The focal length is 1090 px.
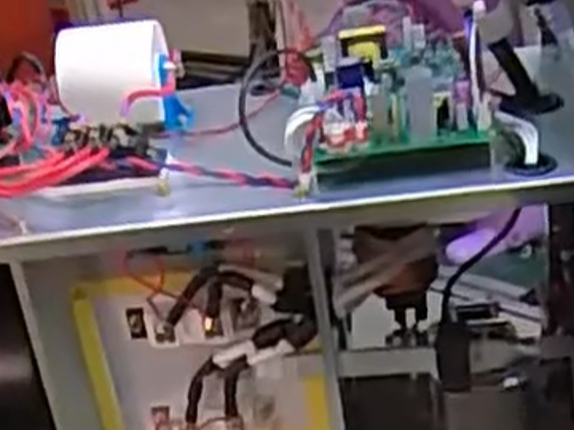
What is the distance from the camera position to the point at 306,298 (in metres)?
0.71

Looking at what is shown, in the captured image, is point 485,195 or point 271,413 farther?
point 271,413

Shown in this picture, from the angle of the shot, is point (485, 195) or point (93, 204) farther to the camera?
point (93, 204)

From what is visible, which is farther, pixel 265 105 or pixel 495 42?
pixel 265 105

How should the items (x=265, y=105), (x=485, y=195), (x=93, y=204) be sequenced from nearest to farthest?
(x=485, y=195) < (x=93, y=204) < (x=265, y=105)

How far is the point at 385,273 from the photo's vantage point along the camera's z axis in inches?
28.14

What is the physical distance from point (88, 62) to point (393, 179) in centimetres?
26.9

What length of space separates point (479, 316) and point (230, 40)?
117.9 centimetres

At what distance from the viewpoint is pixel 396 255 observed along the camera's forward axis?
72.3 cm

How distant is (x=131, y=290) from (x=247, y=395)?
0.12m

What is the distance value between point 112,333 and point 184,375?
0.06 metres

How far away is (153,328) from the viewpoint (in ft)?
2.46

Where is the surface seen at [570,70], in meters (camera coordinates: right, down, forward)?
(0.213, -0.109, 0.838)

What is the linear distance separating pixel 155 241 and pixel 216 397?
0.15 meters

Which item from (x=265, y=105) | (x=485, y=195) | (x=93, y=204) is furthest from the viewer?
(x=265, y=105)

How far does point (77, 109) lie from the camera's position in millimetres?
814

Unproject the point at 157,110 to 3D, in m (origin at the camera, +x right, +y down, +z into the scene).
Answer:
(-0.096, -0.077, 0.797)

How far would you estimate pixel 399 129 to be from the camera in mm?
688

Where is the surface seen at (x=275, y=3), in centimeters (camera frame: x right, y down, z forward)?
(-1.9, -31.7, 164.5)

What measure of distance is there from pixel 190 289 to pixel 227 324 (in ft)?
0.11

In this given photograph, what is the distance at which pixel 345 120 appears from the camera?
0.66 metres

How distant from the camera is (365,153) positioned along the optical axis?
67.8 centimetres

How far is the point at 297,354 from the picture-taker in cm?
75.5
